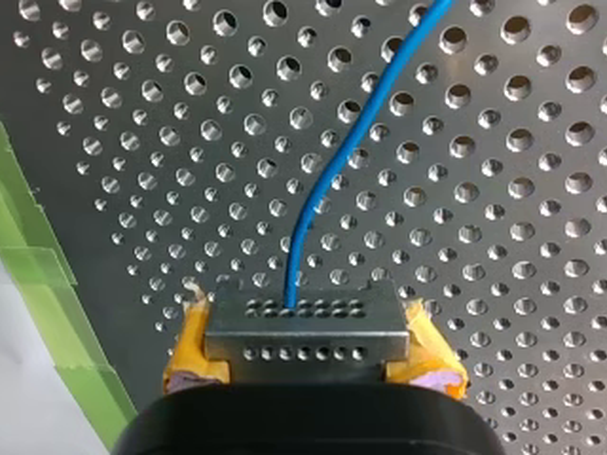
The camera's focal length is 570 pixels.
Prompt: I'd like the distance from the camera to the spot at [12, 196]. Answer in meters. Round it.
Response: approx. 0.29 m

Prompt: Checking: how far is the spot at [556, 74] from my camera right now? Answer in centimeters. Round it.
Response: approx. 20 cm

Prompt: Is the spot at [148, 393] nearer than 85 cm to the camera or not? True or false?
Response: true

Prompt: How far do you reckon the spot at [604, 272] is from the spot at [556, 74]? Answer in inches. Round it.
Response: approx. 3 in

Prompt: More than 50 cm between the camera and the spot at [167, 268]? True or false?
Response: false

